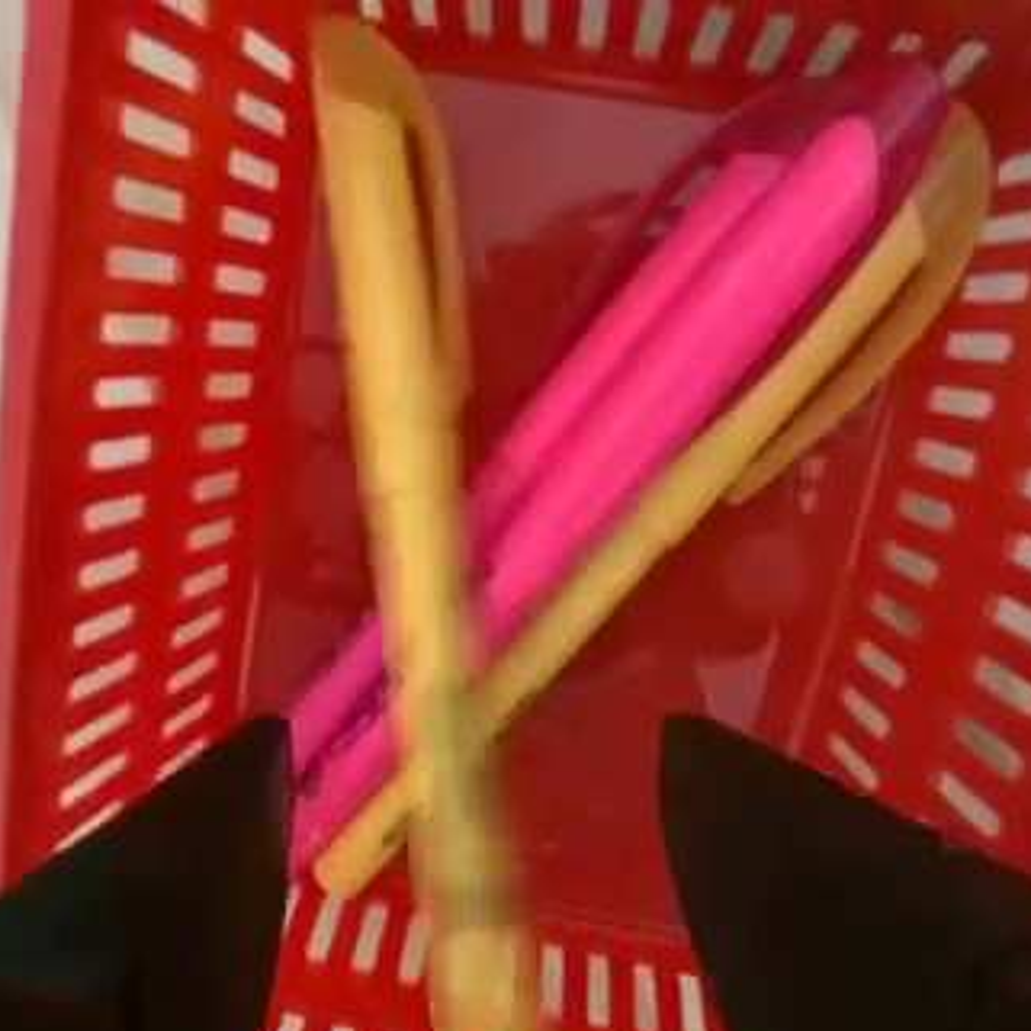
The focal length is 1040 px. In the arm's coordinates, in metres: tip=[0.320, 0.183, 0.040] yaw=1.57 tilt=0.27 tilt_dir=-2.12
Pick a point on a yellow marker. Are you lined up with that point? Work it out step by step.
Yellow marker: at (409, 512)
Where the gripper would land: (526, 666)
Error right in the picture ≈ -0.015 m
Error up in the picture ≈ 0.023 m
Picture right, in the arm's axes = (cos(yaw), sin(yaw)) = (cos(1.57), sin(1.57)) = (0.001, 1.000)
Picture up, in the arm's axes = (-sin(yaw), cos(yaw)) = (-1.000, 0.001)
Move = error right × picture right + error up × picture up = -0.015 × (0.001, 1.000) + 0.023 × (-1.000, 0.001) = (-0.023, -0.015) m
New position = tip + move = (0.320, 0.183) + (-0.023, -0.015) = (0.297, 0.168) m
Distance to move = √((-0.023)² + (-0.015)²) = 0.027 m
Lined up (within 0.02 m)? 0.027 ≥ 0.02, so no
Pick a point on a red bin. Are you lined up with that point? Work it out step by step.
Red bin: at (117, 483)
Where the gripper would land: (526, 666)
Error right in the picture ≈ -0.043 m
Error up in the picture ≈ 0.029 m
Picture right, in the arm's axes = (cos(yaw), sin(yaw)) = (cos(1.57), sin(1.57)) = (0.001, 1.000)
Picture up, in the arm's axes = (-sin(yaw), cos(yaw)) = (-1.000, 0.001)
Move = error right × picture right + error up × picture up = -0.043 × (0.001, 1.000) + 0.029 × (-1.000, 0.001) = (-0.029, -0.043) m
New position = tip + move = (0.320, 0.183) + (-0.029, -0.043) = (0.291, 0.140) m
Distance to move = √((-0.029)² + (-0.043)²) = 0.052 m
Lined up (within 0.02 m)? 0.052 ≥ 0.02, so no
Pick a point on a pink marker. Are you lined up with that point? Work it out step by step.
Pink marker: at (643, 383)
Where the gripper would land: (526, 666)
Error right in the picture ≈ 0.015 m
Error up in the picture ≈ 0.039 m
Picture right, in the arm's axes = (cos(yaw), sin(yaw)) = (cos(1.57), sin(1.57)) = (0.001, 1.000)
Picture up, in the arm's axes = (-sin(yaw), cos(yaw)) = (-1.000, 0.001)
Move = error right × picture right + error up × picture up = 0.015 × (0.001, 1.000) + 0.039 × (-1.000, 0.001) = (-0.039, 0.015) m
New position = tip + move = (0.320, 0.183) + (-0.039, 0.015) = (0.281, 0.198) m
Distance to move = √((-0.039)² + 0.015²) = 0.042 m
Lined up (within 0.02 m)? 0.042 ≥ 0.02, so no
